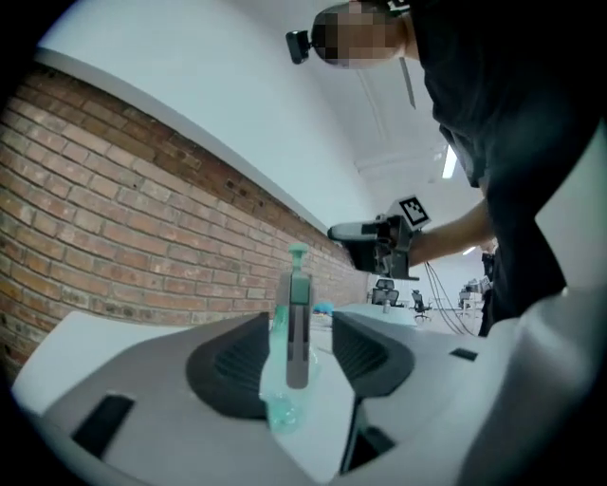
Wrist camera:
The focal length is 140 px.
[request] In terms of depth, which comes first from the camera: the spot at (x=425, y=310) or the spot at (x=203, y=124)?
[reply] spot at (x=203, y=124)
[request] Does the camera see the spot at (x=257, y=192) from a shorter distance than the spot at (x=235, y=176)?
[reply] no
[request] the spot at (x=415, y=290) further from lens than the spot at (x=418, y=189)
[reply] yes
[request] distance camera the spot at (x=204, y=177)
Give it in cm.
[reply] 50.3
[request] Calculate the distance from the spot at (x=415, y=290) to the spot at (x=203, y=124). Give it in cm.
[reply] 501.0
